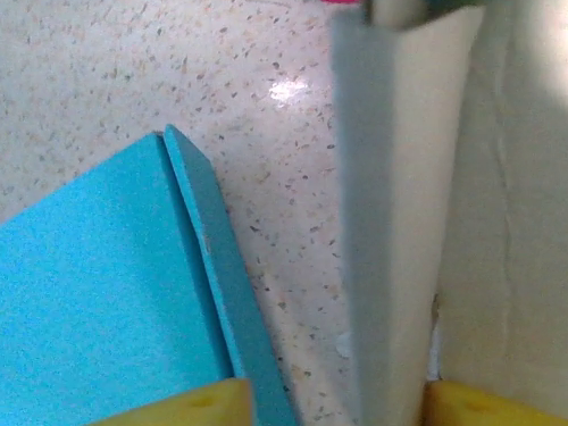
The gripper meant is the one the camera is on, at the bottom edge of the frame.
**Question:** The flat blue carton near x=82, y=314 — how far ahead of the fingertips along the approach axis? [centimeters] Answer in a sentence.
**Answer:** Projected onto the approach axis, the distance from the fingertips to the flat blue carton near x=82, y=314 comes to 4 centimeters.

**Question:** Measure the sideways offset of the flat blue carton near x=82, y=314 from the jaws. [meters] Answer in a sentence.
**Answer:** Centering the tool tip on the flat blue carton near x=82, y=314 calls for a sideways translation of 0.08 meters left.

